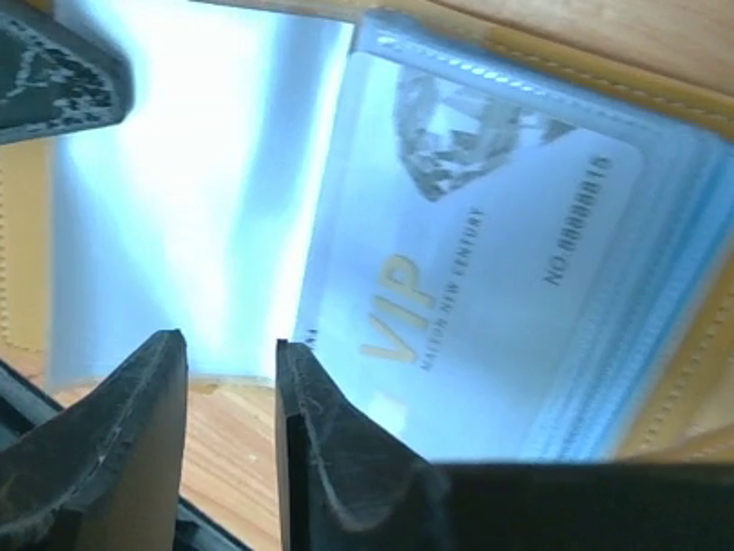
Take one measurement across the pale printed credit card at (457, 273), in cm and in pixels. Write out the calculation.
Actual size ~ 5.4 cm
Endpoints: (316, 223), (581, 318)
Size in pixels = sqrt((581 - 316)**2 + (318 - 223)**2) = 282 px
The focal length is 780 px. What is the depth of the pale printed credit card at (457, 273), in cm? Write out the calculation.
Depth = focal length * actual size / size in pixels = 780 * 5.4 / 282 = 14.9 cm
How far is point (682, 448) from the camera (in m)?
0.146
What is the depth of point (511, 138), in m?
0.138
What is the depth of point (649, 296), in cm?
13.7
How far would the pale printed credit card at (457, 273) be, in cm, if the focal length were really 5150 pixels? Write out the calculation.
Depth = focal length * actual size / size in pixels = 5150 * 5.4 / 282 = 98.6 cm
